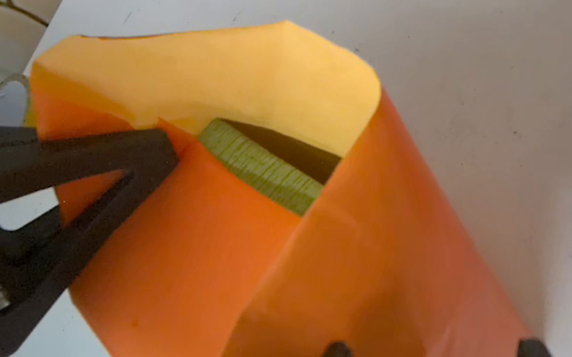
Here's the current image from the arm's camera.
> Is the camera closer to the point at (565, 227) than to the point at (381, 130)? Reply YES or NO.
NO
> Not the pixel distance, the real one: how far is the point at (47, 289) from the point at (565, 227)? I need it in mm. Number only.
209
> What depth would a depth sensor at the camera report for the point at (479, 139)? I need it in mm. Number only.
255
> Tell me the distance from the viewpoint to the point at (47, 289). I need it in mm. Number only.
206
